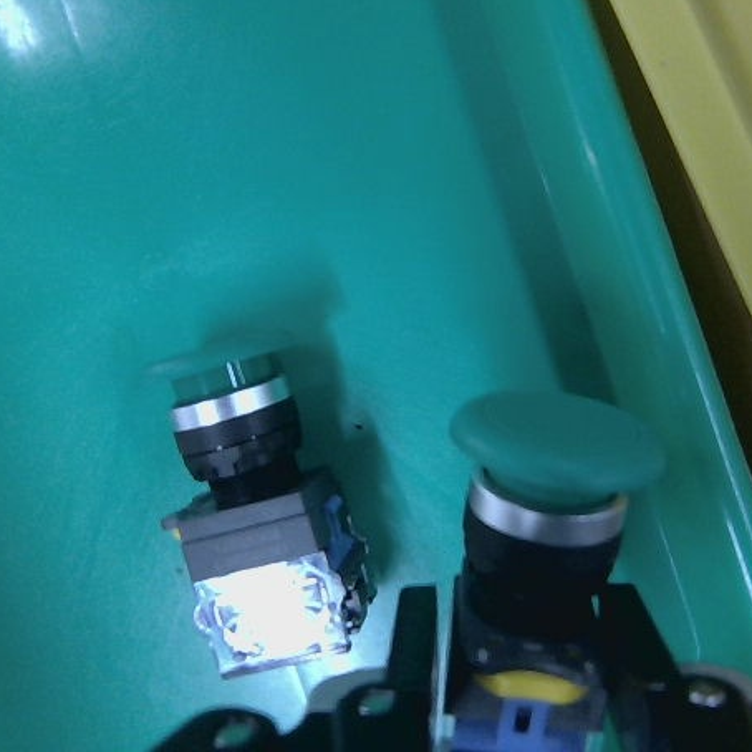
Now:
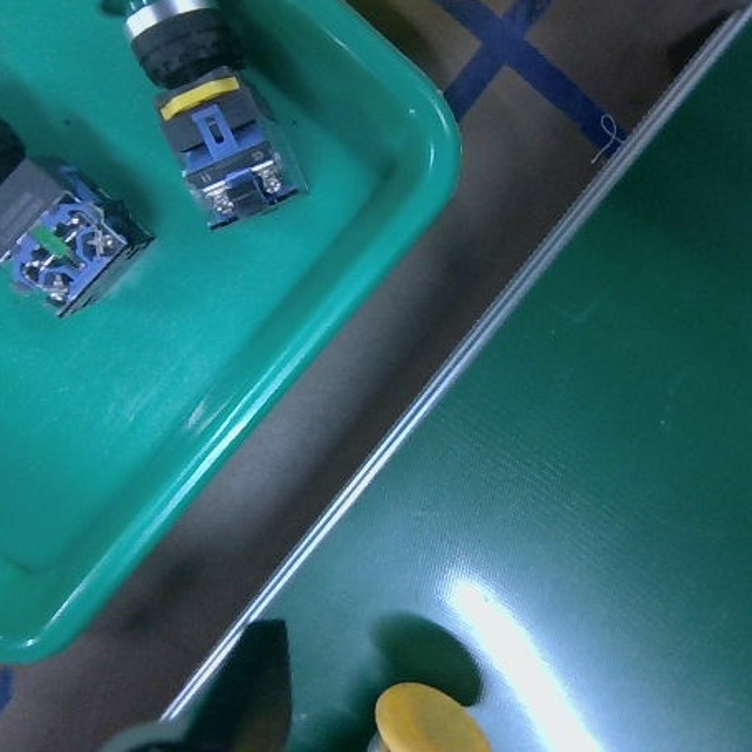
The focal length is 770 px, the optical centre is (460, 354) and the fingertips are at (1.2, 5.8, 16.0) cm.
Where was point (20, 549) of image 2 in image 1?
out of view
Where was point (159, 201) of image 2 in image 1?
[402, 549]
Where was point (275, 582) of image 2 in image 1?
out of view
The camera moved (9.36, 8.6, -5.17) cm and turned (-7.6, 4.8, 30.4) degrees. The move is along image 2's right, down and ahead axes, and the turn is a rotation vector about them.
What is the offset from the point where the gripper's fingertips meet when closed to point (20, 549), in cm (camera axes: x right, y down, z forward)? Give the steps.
Same point in image 1: out of view, so can't triangulate
Estimated depth ≈ 28.6 cm
Right of the camera = (x - centre x) * depth / focal length = (20 - 460) * 28.6 / 770 = -16.3 cm
Down from the camera = (y - centre y) * depth / focal length = (549 - 354) * 28.6 / 770 = 7.2 cm
Offset = (right, down, depth) - fingertips = (-16.3, 7.2, 28.6) - (1.2, 5.8, 16.0) = (-17.5, 1.4, 12.6) cm
Would closing now pinch that exact spot? no
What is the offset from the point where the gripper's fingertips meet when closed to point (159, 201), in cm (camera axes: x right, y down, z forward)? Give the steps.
Same point in image 1: (402, 549)
Lens distortion: small
Without the rotation = (402, 549) rotated by (7.6, -4.8, -30.4) degrees = (421, 467)
Disparity in y = 467 - 201 = 266 px
Pixels from centre = 467 - 354 = 113 px
Depth = (focal length * move down - pixels from centre * move ahead) / disparity = (770 * 8.6 - 113 * (-5.17)) / 266 = (6622 - (-584.21)) / 266 = 7206.21 / 266 = 27.1 cm
Right of the camera = (x - centre x) * depth / focal length = (159 - 460) * 27.1 / 770 = -10.6 cm
Down from the camera = (y - centre y) * depth / focal length = (201 - 354) * 27.1 / 770 = -5.4 cm
Offset = (right, down, depth) - fingertips = (-10.6, -5.4, 27.1) - (1.2, 5.8, 16.0) = (-11.8, -11.2, 11.1) cm
Would closing now pinch that exact spot? no
